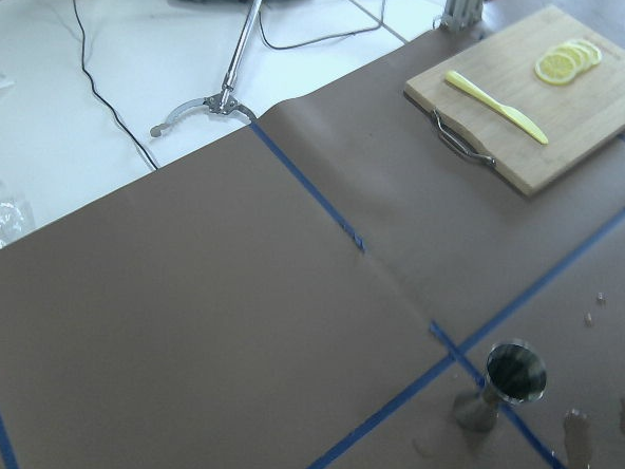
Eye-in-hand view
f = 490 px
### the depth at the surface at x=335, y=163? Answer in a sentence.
Measured from the camera, the surface at x=335, y=163 is 25.3 in away.

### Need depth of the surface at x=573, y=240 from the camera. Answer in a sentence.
The picture puts the surface at x=573, y=240 at a depth of 22.7 in.

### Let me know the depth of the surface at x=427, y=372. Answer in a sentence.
The range from the camera to the surface at x=427, y=372 is 19.4 in.

